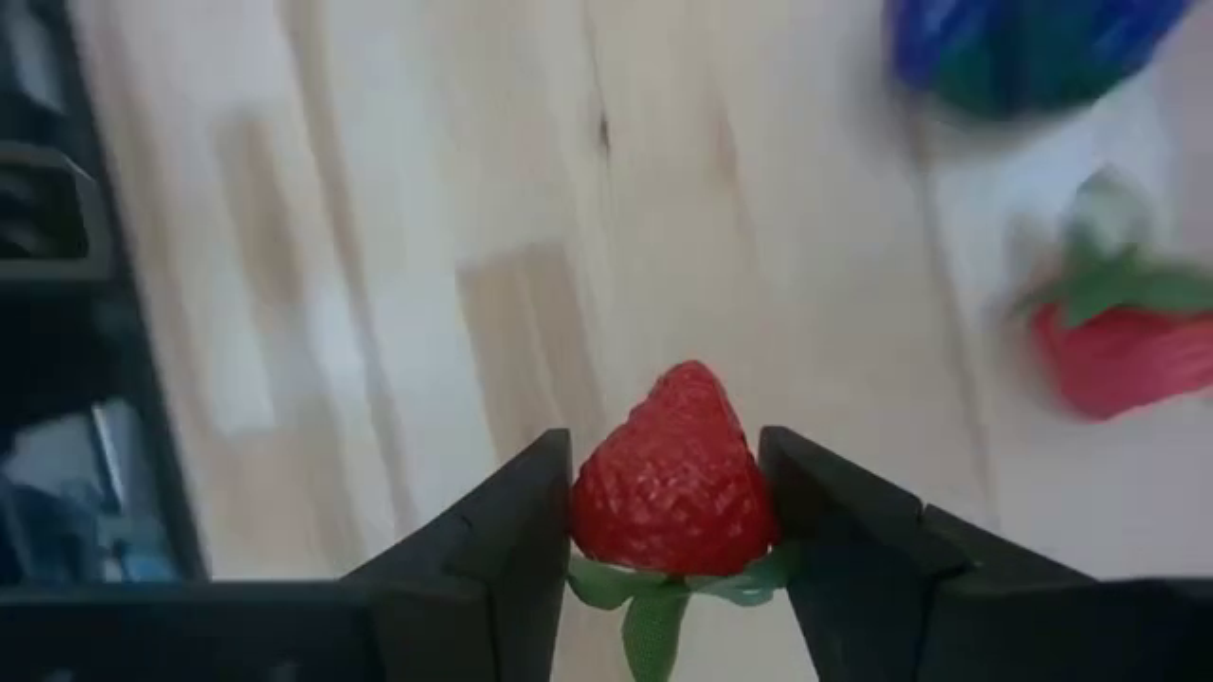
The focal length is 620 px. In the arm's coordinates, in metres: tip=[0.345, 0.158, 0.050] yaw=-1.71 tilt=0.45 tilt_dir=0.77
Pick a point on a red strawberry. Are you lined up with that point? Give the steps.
Red strawberry: pixel (671, 495)
Going straight down, the gripper lands at: (667, 449)
Offset right in the image ≈ 0.007 m
Offset up in the image ≈ -0.001 m
Image right, in the arm's axes = (cos(yaw), sin(yaw)) = (cos(-1.71), sin(-1.71)) = (-0.139, -0.990)
Image up, in the arm's axes = (-sin(yaw), cos(yaw)) = (0.990, -0.139)
Move = offset right × image right + offset up × image up = 0.007 × (-0.139, -0.990) + (-0.001) × (0.990, -0.139) = (-0.002, -0.007) m
Goal = tip + move = (0.345, 0.158) + (-0.002, -0.007) = (0.343, 0.151) m
Distance to move = √((-0.002)² + (-0.007)²) = 0.007 m
Lined up (within 0.02 m)? 0.007 < 0.02, so yes
